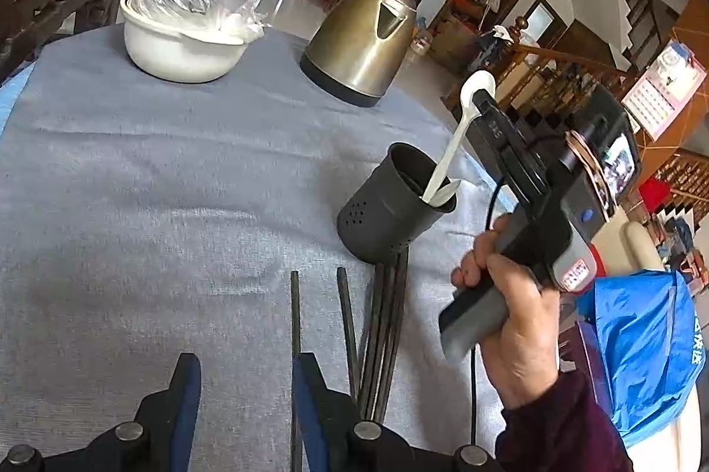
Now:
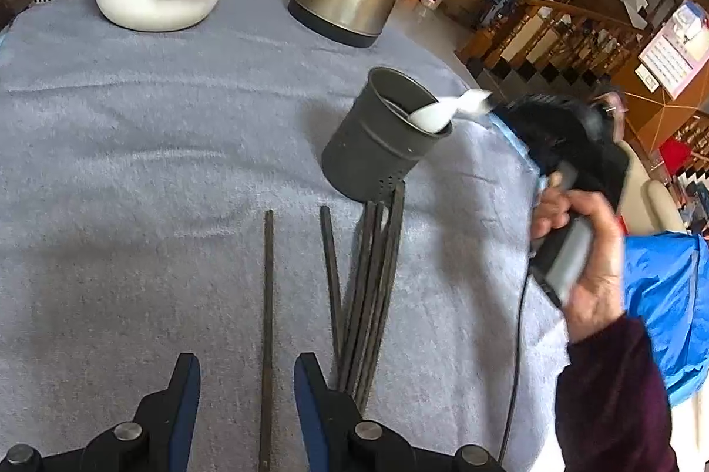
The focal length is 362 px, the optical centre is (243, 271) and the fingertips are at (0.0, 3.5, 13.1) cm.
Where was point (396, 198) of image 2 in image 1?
[401, 259]
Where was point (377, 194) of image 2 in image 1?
[386, 257]
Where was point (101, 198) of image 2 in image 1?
[142, 252]
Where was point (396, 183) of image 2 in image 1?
[403, 248]
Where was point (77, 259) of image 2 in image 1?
[123, 310]
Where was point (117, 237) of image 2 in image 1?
[160, 291]
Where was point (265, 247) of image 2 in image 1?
[292, 305]
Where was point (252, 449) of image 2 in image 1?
out of view
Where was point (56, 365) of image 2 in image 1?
[105, 412]
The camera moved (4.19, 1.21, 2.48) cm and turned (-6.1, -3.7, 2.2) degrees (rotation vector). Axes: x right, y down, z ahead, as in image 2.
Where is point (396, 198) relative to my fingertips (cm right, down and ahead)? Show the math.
In image 1: (401, 259)
Lens distortion: small
With the camera's turn undone = (401, 259) rotated by (6.1, 3.7, -2.2) degrees = (430, 212)
Shift in x = 430 − 396 = 34 px
Pixels from centre = 430 − 243 = 187 px
Depth = (focal length × move right − pixels from centre × move ahead) / shift = (362 × 4.19 − 187 × 2.48) / 34 = (1516.78 − 463.76) / 34 = 1053.02 / 34 = 31.0 cm
Right of the camera ≈ 14.3 cm
Down from the camera ≈ -6.8 cm
Offset = (right, down, depth) − fingertips = (14.3, -6.8, 31.0) − (0.0, 3.5, 13.1) = (14.3, -10.3, 17.9) cm
Would closing now pinch that exact spot? no
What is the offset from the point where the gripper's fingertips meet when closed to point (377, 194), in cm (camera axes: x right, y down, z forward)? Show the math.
In image 1: (386, 257)
Lens distortion: small
With the camera's turn undone = (386, 257) rotated by (6.1, 3.7, -2.2) degrees = (414, 211)
Shift in x = 414 − 377 = 37 px
Pixels from centre = 414 − 243 = 171 px
Depth = (focal length × move right − pixels from centre × move ahead) / shift = (362 × 4.19 − 171 × 2.48) / 37 = (1516.78 − 424.08) / 37 = 1092.7 / 37 = 29.5 cm
Right of the camera ≈ 11.7 cm
Down from the camera ≈ -6.7 cm
Offset = (right, down, depth) − fingertips = (11.7, -6.7, 29.5) − (0.0, 3.5, 13.1) = (11.7, -10.2, 16.4) cm
Would closing now pinch that exact spot? no
